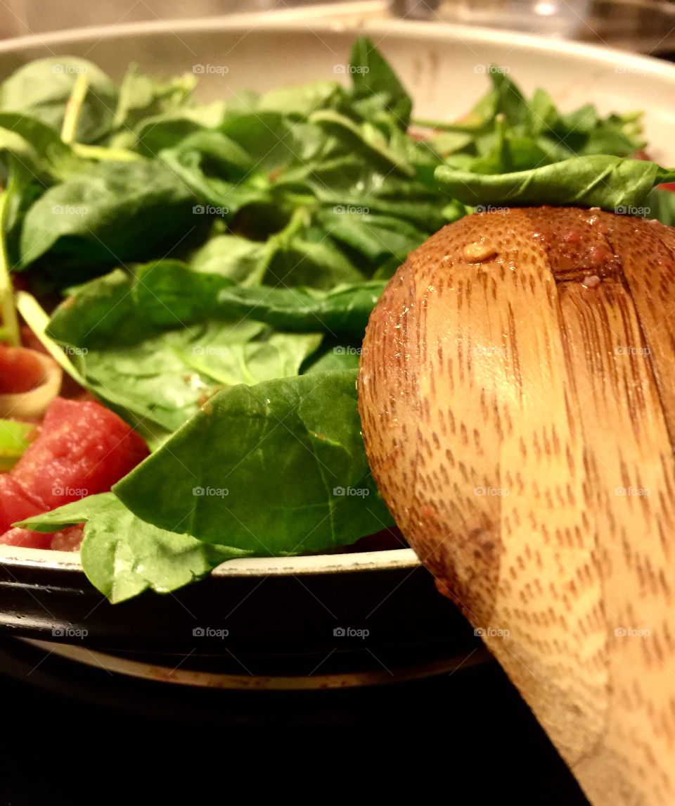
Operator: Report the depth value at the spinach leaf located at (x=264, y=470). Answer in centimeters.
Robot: 19.8 cm
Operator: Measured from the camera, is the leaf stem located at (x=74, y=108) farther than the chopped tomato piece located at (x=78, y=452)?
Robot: Yes
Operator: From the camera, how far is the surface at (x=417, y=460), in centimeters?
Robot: 16.8 cm
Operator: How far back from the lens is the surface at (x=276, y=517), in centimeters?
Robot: 19.7 cm
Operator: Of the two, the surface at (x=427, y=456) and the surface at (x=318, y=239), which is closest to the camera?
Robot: The surface at (x=427, y=456)
